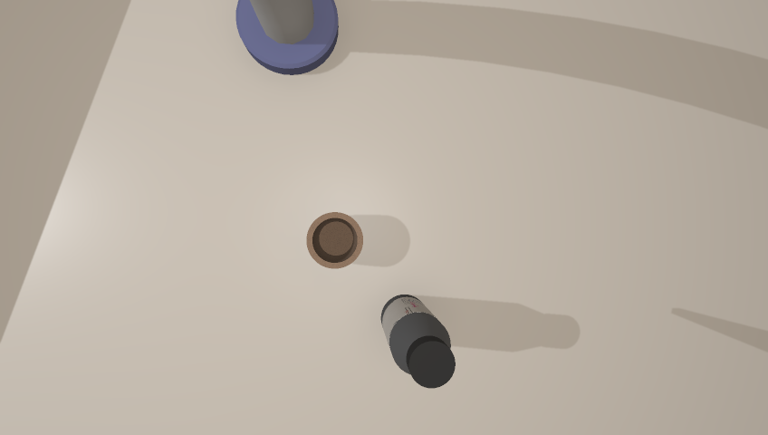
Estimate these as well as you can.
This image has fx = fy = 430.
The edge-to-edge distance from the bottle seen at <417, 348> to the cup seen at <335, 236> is 5 cm.
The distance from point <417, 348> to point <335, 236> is 16 cm.
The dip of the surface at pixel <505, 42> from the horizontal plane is 0 degrees.
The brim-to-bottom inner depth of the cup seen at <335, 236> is 4 cm.
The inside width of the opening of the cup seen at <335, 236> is 4 cm.
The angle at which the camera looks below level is 85 degrees.
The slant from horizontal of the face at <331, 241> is 0 degrees.
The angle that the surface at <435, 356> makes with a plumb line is 90 degrees.
